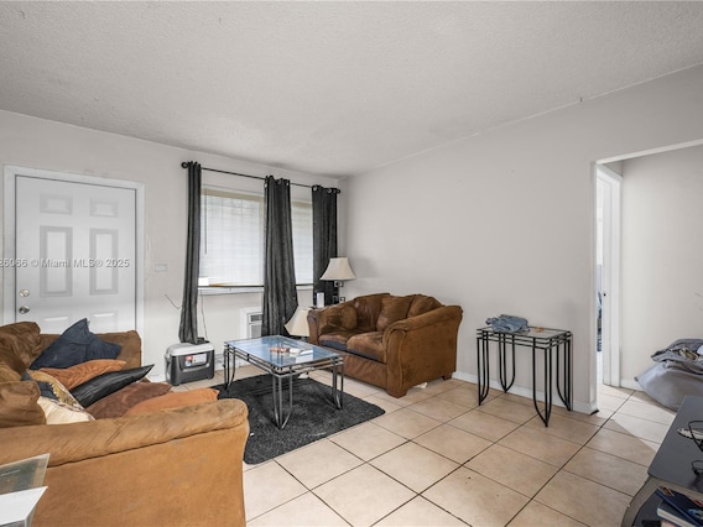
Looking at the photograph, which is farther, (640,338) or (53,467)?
(640,338)

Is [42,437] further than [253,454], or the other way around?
[253,454]

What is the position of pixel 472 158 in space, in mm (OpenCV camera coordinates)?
(1326, -1143, 3782)

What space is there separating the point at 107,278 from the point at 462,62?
395 cm

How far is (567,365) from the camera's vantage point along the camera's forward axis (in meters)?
2.95

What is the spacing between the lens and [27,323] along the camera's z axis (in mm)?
2642

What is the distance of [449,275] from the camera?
401 centimetres

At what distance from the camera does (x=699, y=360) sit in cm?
285

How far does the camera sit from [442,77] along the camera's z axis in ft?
8.48

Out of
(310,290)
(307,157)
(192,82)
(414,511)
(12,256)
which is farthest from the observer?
(310,290)

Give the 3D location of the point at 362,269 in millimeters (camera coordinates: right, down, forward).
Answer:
(171, 83, 5291)

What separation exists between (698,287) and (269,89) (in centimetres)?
416

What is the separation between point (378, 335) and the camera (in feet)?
12.0

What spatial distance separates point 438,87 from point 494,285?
6.50 feet

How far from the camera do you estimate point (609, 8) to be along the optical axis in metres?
1.87

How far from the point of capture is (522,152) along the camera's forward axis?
3350 millimetres

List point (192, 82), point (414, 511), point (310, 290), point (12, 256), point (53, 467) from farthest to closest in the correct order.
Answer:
point (310, 290)
point (12, 256)
point (192, 82)
point (414, 511)
point (53, 467)

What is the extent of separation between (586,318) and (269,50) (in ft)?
10.4

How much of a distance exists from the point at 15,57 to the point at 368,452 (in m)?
3.55

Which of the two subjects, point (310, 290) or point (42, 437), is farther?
point (310, 290)

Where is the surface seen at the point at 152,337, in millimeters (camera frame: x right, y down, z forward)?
(-2221, 827, 4052)

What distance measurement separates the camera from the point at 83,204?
145 inches

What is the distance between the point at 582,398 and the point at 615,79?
8.47 feet
